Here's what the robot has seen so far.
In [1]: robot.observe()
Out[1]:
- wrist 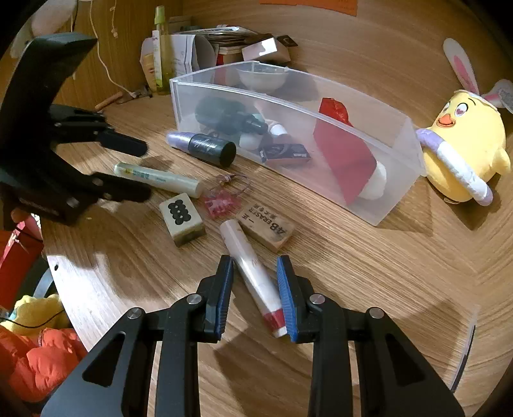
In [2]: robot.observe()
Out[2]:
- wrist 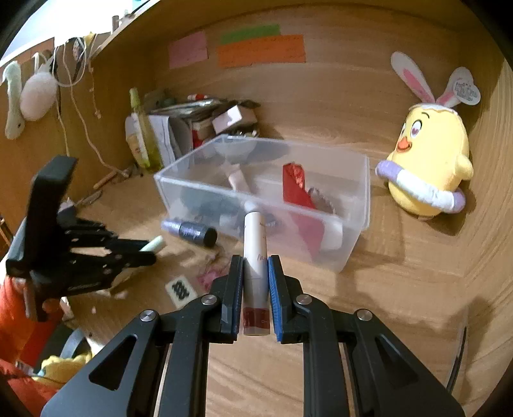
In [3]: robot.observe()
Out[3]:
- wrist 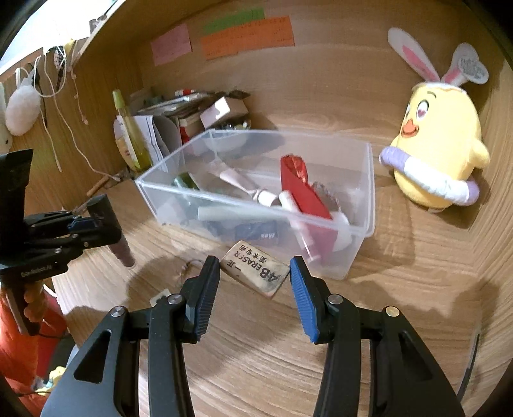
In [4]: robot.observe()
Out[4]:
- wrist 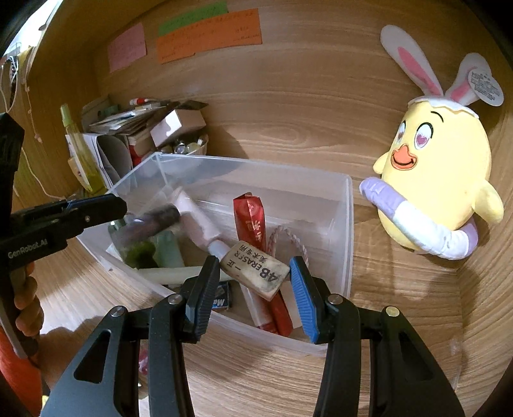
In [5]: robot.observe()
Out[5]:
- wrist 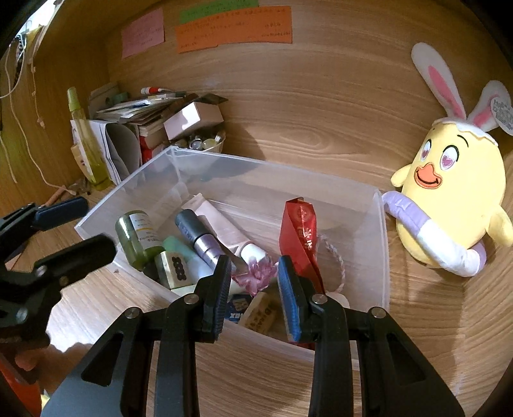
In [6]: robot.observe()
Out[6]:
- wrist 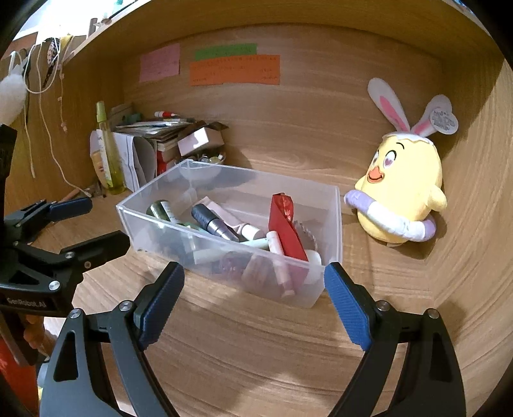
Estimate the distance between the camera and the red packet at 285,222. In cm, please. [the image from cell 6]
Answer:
23.0 cm or so.
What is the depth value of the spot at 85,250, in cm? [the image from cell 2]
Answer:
Roughly 25.0 cm.
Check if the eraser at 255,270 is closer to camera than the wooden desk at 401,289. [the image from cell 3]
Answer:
Yep
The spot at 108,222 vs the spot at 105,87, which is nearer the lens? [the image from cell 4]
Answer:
It's the spot at 108,222.
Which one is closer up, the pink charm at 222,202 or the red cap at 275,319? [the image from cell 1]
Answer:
The nearer one is the red cap.
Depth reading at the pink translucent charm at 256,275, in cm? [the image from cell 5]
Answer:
About 17.0 cm.
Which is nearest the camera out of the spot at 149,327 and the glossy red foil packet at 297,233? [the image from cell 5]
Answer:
The spot at 149,327 is nearer the lens.
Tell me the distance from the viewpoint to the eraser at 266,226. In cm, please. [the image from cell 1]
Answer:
Depth: 14.2 cm.
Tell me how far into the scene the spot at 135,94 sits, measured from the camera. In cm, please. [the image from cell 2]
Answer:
It's about 32.8 cm away.
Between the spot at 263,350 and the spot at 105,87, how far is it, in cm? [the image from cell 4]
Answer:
That's roughly 64.1 cm.
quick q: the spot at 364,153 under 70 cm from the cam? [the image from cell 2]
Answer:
Yep
